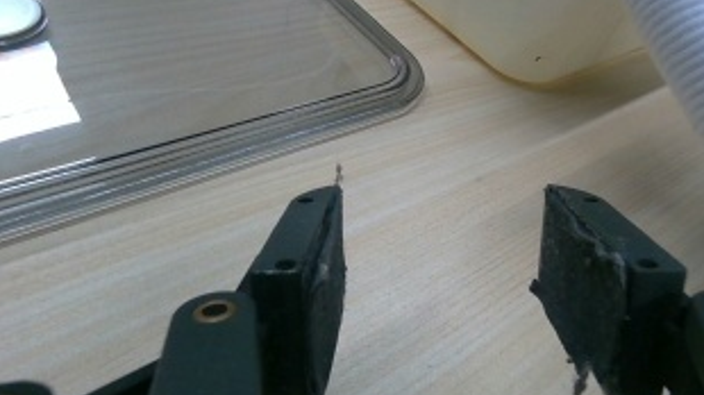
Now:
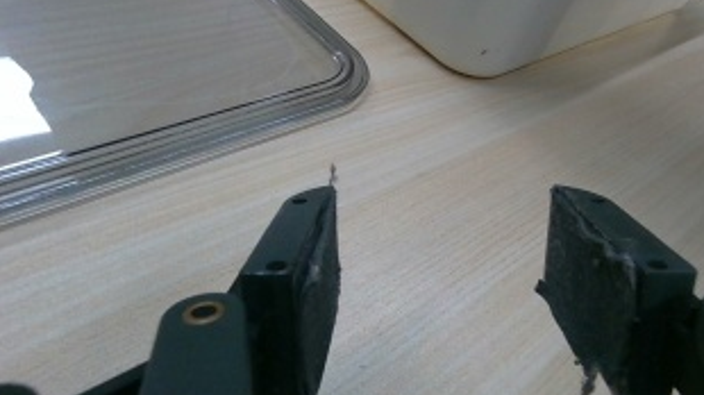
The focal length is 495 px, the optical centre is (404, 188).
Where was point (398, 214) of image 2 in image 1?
[457, 219]
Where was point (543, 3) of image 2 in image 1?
[602, 9]
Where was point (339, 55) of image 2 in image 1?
[395, 58]
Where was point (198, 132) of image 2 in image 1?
[261, 131]
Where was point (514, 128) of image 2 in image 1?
[567, 134]
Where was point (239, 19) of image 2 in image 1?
[296, 19]
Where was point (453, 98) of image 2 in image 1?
[506, 103]
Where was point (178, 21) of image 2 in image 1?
[237, 21]
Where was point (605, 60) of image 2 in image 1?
[656, 67]
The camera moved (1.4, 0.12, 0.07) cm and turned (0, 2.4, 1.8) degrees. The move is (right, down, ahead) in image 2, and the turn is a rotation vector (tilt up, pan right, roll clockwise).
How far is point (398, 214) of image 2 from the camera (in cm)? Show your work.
Match in image 1: (457, 219)
Lens distortion: small
Without the rotation = (457, 219) rotated by (0, -2.4, -1.8) degrees = (437, 218)
Disparity in x = 437 - 398 = 39 px
Pixels from centre = 437 - 404 = 33 px
Depth = (focal length * move right - pixels from centre * move ahead) / disparity = (495 * 1.4 - 33 * 0.07) / 39 = (693 - 2.31) / 39 = 690.69 / 39 = 17.7 cm
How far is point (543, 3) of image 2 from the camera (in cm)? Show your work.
Match in image 1: (602, 9)
Lens distortion: small
Without the rotation = (602, 9) rotated by (0, -2.4, -1.8) degrees = (573, 6)
Disparity in x = 573 - 543 = 30 px
Pixels from centre = 573 - 404 = 169 px
Depth = (focal length * move right - pixels from centre * move ahead) / disparity = (495 * 1.4 - 169 * 0.07) / 30 = (693 - 11.83) / 30 = 681.17 / 30 = 22.7 cm
